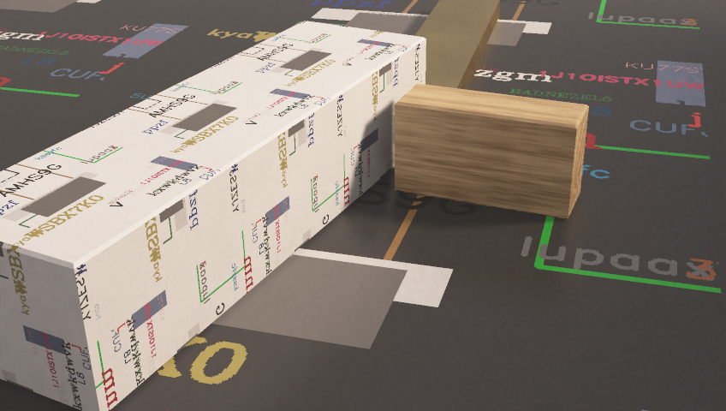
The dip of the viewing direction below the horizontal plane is 27°.
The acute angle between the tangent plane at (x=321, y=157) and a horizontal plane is 90°.
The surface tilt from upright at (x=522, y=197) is 0°.
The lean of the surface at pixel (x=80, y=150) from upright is 90°.
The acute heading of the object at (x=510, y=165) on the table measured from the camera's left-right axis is 23°.
